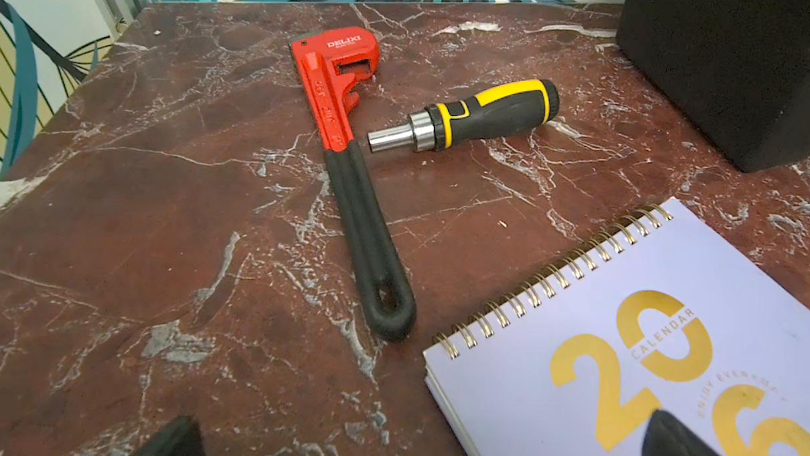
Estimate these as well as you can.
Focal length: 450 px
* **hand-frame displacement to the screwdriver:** 1.4in to the right, 0.0in up and 7.3in forward
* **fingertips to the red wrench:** 7.9in
